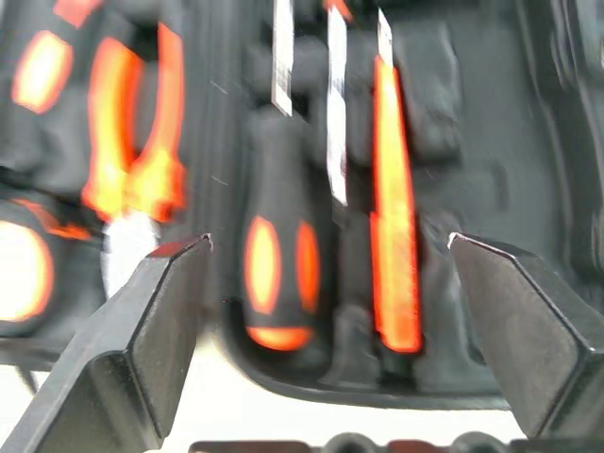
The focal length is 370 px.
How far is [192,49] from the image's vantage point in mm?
167

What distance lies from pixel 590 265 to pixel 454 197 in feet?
0.158

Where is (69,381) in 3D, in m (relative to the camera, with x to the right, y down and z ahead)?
(-0.034, 0.023, 0.055)

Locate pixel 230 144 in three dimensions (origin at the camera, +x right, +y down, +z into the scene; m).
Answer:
(-0.028, -0.034, 0.152)

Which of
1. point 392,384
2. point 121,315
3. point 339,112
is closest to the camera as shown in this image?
point 121,315

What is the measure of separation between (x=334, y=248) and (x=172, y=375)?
3.27 inches

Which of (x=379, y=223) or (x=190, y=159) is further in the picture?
(x=190, y=159)

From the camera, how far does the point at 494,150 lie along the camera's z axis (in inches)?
5.63

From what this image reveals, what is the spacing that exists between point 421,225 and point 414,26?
8.3 cm

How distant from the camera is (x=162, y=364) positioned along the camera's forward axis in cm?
7.1

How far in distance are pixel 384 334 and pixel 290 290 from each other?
0.118 ft

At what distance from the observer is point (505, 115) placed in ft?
0.473

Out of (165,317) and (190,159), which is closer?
(165,317)

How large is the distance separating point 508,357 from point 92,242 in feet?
0.546

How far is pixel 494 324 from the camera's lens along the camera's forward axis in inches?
3.32

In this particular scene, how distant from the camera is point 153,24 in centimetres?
18.5

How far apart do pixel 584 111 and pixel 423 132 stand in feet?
0.167

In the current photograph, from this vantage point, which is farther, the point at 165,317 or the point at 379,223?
the point at 379,223

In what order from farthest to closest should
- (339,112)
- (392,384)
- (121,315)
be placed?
1. (339,112)
2. (392,384)
3. (121,315)

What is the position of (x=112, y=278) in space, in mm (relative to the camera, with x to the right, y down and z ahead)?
(-81, 21, 161)

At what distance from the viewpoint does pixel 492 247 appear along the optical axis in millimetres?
85

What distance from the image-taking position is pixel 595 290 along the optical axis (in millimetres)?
115

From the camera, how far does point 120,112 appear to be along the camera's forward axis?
0.175 meters
